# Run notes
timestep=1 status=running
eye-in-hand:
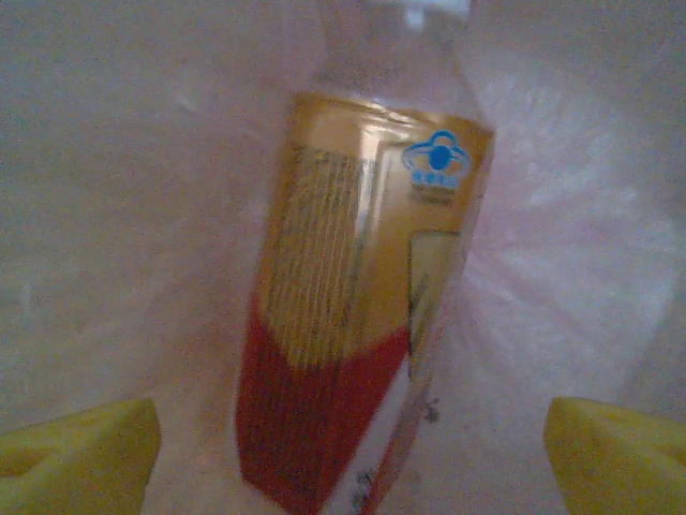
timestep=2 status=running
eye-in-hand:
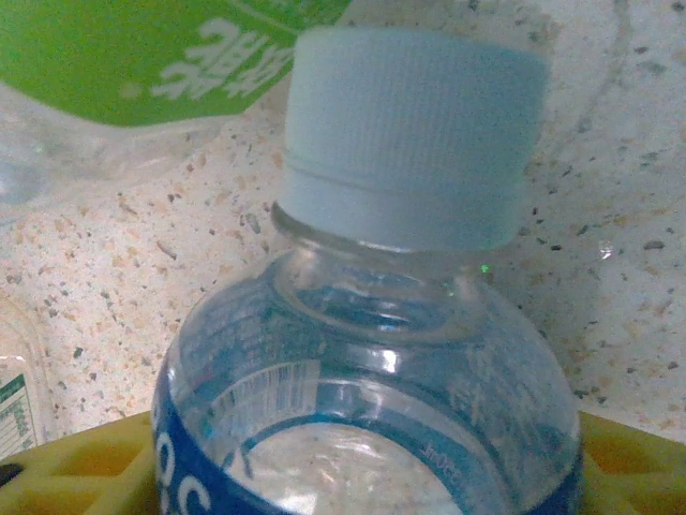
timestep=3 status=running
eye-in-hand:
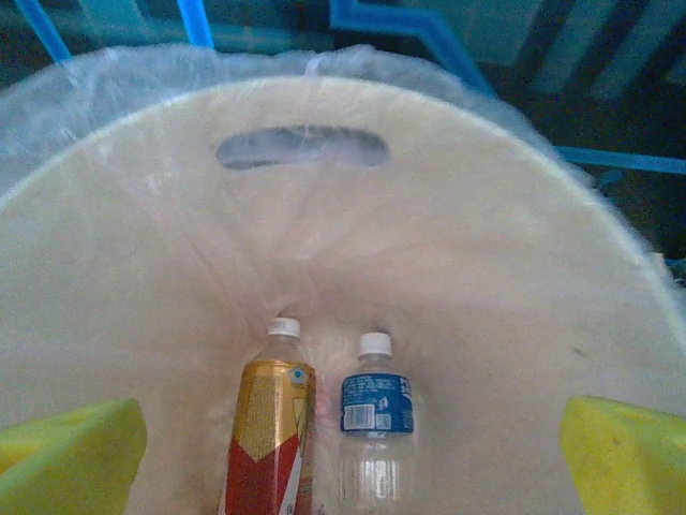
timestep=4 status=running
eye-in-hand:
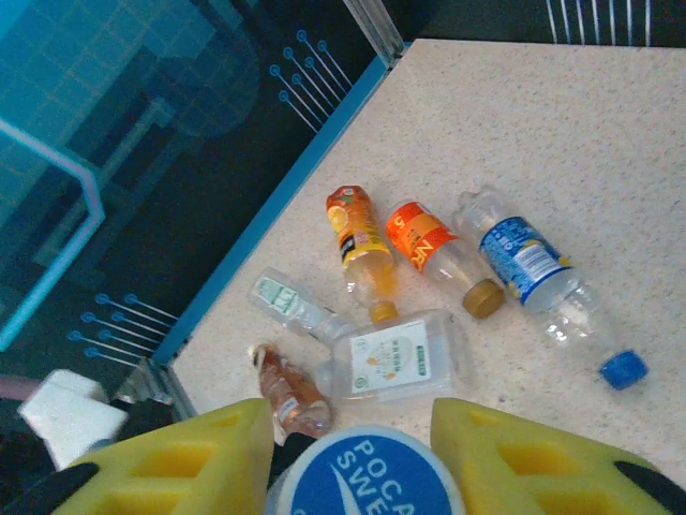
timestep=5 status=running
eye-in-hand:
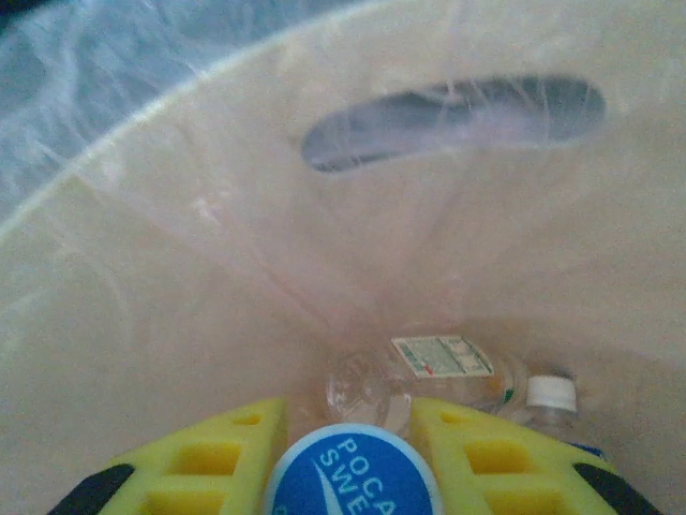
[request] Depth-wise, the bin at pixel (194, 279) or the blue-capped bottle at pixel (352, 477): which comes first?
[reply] the blue-capped bottle
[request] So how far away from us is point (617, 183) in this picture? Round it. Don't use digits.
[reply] thirteen centimetres
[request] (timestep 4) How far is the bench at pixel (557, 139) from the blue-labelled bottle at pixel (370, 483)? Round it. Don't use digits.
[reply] fifty-one centimetres
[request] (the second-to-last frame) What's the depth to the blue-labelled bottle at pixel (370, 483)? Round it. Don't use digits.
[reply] seven centimetres
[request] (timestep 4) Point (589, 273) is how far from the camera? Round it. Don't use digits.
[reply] forty centimetres
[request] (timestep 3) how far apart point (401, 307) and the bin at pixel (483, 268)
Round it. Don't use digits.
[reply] ten centimetres
